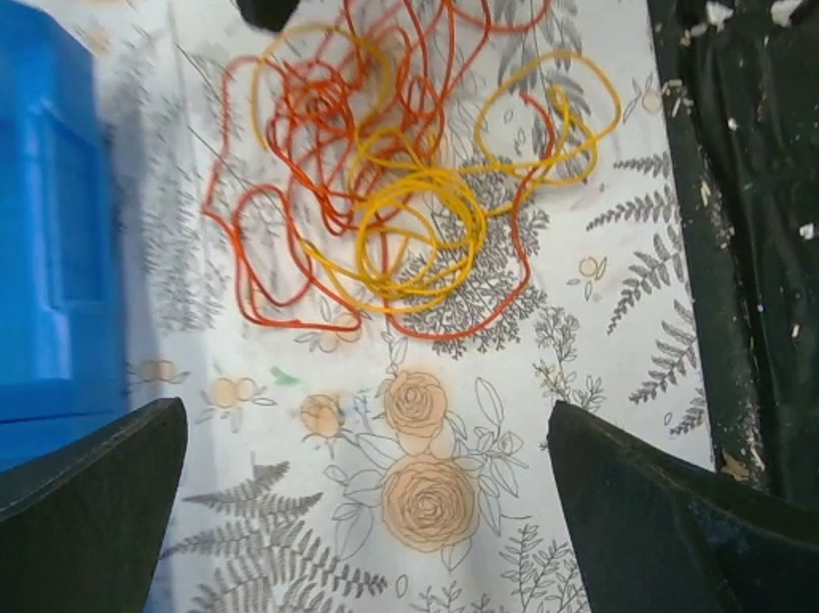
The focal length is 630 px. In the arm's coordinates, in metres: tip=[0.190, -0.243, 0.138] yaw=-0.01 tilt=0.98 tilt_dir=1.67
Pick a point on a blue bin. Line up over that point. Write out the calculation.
Blue bin: at (0, 320)
Spot straight below the gripper: (413, 413)
Error right in the image ~ -0.188 m
Error up in the image ~ 0.041 m
Image right, in the arm's axes = (cos(yaw), sin(yaw)) = (cos(-0.01), sin(-0.01)) = (1.000, -0.010)
Image up, in the arm's axes = (-sin(yaw), cos(yaw)) = (0.010, 1.000)
Move = error right * image right + error up * image up = -0.188 * (1.000, -0.010) + 0.041 * (0.010, 1.000) = (-0.188, 0.043) m
Target = tip + move = (0.190, -0.243) + (-0.188, 0.043) = (0.002, -0.200) m
Distance to move = sqrt((-0.188)**2 + 0.043**2) = 0.193 m
Already lined up (within 0.02 m)? 0.193 >= 0.02, so no
